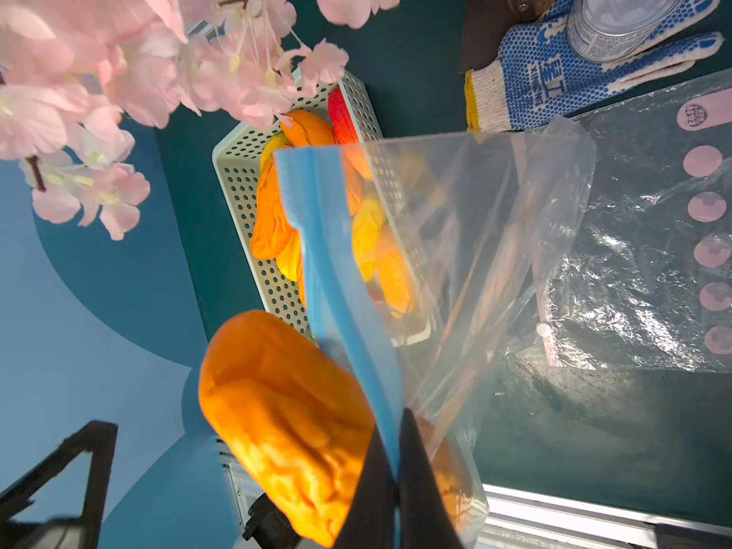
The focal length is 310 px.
measured depth of the surface at (x=483, y=34) (centimeters)	32
range to the surface at (x=584, y=145) (centimeters)	29
the surface at (x=191, y=181) camera depth (centimeters)	66
nearest to cam (the surface at (x=136, y=74)|the surface at (x=191, y=503))	surface at (x=136, y=74)
Euclidean the surface at (x=587, y=332)–the surface at (x=483, y=34) (centimeters)	33
the surface at (x=587, y=332) camera range (centimeters)	33
